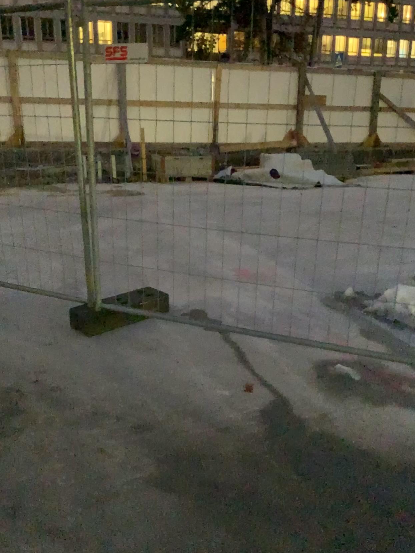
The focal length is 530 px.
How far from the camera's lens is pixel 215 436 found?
240 cm

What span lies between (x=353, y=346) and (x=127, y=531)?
5.85 ft

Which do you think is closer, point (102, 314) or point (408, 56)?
point (408, 56)

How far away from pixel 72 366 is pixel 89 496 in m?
1.09

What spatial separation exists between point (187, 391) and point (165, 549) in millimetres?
1037

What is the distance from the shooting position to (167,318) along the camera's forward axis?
362 cm

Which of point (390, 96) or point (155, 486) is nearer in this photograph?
point (155, 486)

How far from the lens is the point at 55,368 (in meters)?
2.96

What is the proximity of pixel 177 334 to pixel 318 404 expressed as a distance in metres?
1.11

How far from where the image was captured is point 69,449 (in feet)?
7.48

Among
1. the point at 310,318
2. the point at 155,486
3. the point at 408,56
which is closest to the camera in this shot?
the point at 155,486

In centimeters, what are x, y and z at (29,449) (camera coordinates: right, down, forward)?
(-77, 75, 227)

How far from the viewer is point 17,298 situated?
399cm

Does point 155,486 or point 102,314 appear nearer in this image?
point 155,486

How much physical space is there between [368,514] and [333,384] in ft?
3.20

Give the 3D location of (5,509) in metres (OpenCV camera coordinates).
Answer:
(-0.75, 0.86, 1.93)

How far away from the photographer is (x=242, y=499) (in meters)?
2.02

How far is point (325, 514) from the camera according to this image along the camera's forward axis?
1.95 m

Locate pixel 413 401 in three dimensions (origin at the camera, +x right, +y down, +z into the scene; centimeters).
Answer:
(105, 64, 271)

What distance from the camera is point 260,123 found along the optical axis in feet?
9.11

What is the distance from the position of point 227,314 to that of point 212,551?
1.73m

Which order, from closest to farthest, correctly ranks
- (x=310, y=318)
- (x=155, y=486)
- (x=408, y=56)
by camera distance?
1. (x=155, y=486)
2. (x=408, y=56)
3. (x=310, y=318)

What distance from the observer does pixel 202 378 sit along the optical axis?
2894mm
